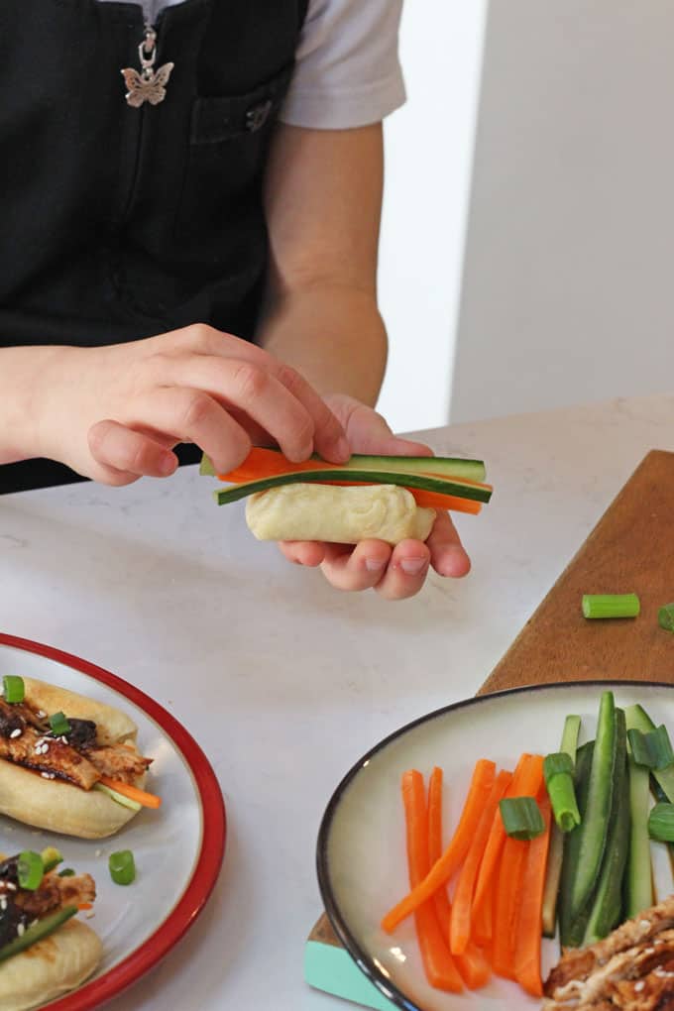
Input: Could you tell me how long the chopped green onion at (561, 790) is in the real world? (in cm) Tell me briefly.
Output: Probably 2.9 centimeters.
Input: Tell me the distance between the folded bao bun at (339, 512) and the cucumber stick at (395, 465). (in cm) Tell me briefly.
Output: Straight line: 3.1 centimeters.
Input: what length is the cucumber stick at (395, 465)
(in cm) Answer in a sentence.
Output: I'd say 11.5 centimeters.
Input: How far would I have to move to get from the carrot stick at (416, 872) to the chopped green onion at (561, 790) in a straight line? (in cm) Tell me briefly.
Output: 6.5 centimeters or so.
